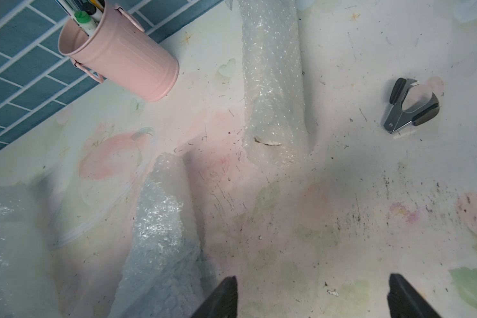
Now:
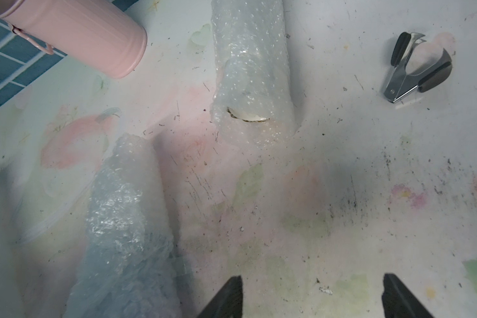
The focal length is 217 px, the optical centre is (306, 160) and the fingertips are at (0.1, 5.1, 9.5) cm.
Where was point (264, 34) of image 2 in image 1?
[286, 77]
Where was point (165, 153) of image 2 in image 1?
[193, 169]
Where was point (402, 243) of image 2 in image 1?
[398, 253]
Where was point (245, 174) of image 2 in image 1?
[264, 189]
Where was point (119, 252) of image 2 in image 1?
[160, 253]
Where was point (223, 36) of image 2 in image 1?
[253, 78]
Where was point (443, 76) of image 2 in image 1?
[432, 114]
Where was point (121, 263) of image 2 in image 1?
[162, 263]
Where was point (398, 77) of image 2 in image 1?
[395, 113]
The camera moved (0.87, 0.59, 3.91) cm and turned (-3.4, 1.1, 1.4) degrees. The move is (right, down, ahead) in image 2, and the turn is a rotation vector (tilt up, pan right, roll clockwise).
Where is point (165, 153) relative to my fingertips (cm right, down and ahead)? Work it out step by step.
Same point in image 1: (193, 169)
Lens distortion: small
Corrected for the turn = (193, 169) rotated by (3.4, -1.1, -1.4) degrees = (188, 159)
Parallax in x = 188 − 165 = 23 px
Pixels from centre = 188 − 306 = -118 px
Depth = (focal length × move right − pixels from centre × move ahead) / parallax = (217 × 0.87 − (-118) × 3.91) / 23 = (188.79 − (-461.38)) / 23 = 650.17 / 23 = 28.3 cm
Right of the camera ≈ -18.5 cm
Down from the camera ≈ -0.8 cm
From the fingertips = (right, down, depth) − fingertips = (-18.5, -0.8, 28.3) − (0.1, 5.1, 9.5) = (-18.6, -5.9, 18.8) cm
Would closing now pinch that exact spot? no
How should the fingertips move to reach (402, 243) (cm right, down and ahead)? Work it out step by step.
Same point in image 1: (398, 253)
Lens distortion: small
Corrected for the turn = (398, 253) rotated by (3.4, -1.1, -1.4) degrees = (393, 235)
Parallax in x = 393 − 402 = -9 px, too small to triangulate
Estimated depth ≈ 17.9 cm
Right of the camera ≈ 7.9 cm
Down from the camera ≈ 6.4 cm
From the fingertips = (right, down, depth) − fingertips = (7.9, 6.4, 17.9) − (0.1, 5.1, 9.5) = (7.8, 1.3, 8.4) cm
Would closing now pinch that exact spot? no
